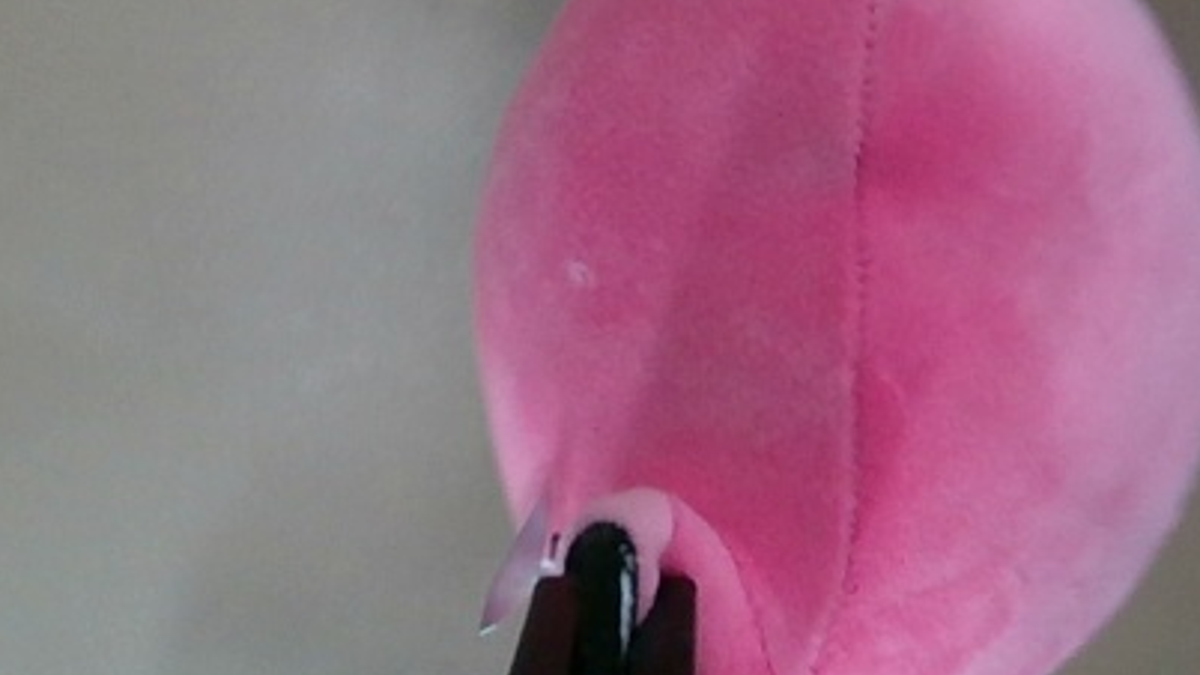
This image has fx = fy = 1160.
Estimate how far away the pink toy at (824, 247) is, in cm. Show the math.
Physical size ~ 13.2 cm
Edges: (562, 15), (1156, 542)
Apparent size = sqrt((1156 - 562)**2 + (542 - 15)**2) = 794 px
Distance = focal length * physical size / apparent size = 1160 * 13.2 / 794 = 19.3 cm
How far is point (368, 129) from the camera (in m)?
0.41
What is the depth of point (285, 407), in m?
0.50
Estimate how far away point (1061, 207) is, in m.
0.17
